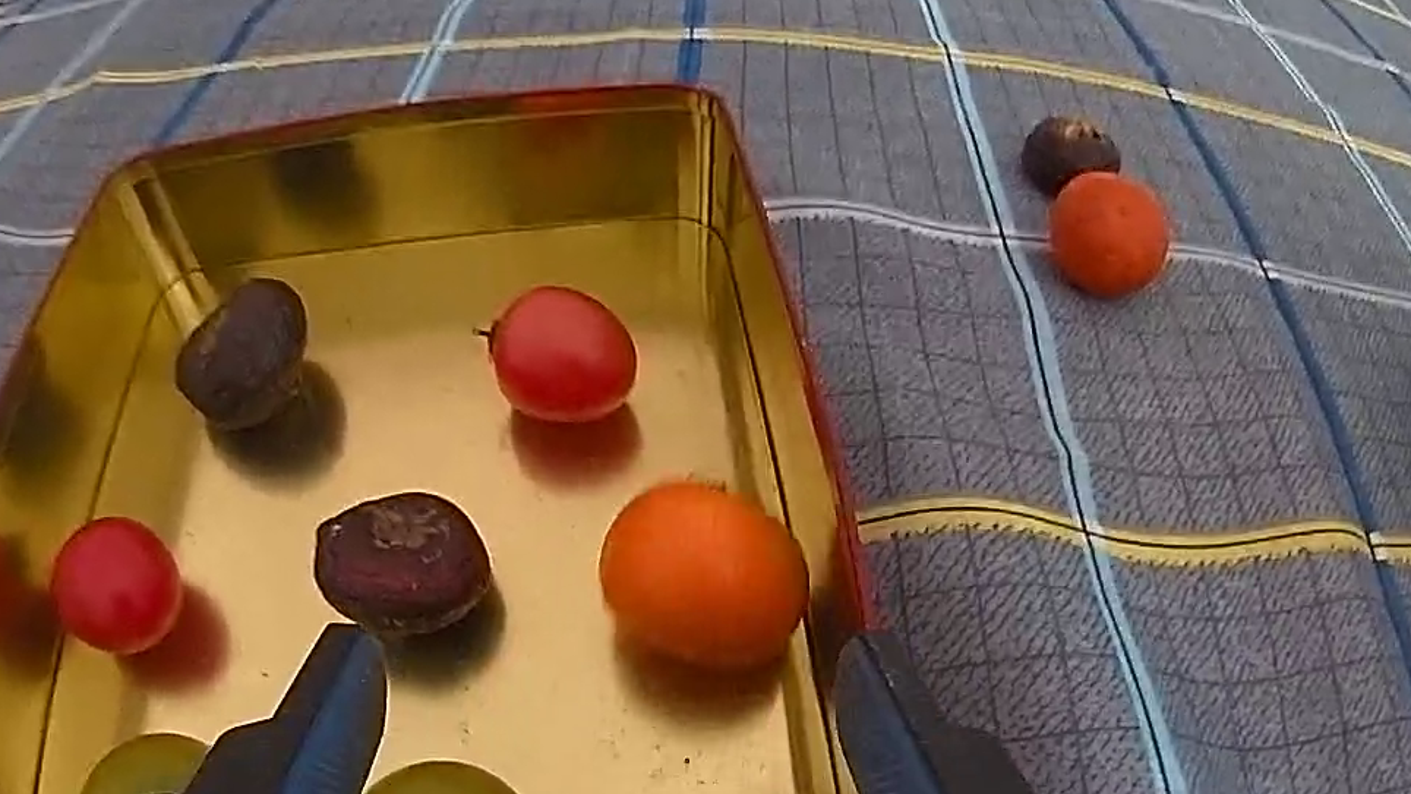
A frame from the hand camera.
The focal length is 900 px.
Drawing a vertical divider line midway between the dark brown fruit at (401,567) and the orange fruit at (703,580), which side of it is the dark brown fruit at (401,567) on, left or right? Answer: Left
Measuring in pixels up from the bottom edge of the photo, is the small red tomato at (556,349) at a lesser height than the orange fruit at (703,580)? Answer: No
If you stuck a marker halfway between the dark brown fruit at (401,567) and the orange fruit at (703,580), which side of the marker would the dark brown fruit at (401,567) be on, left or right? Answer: Left
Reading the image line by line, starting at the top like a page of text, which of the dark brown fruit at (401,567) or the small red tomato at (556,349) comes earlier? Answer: The small red tomato
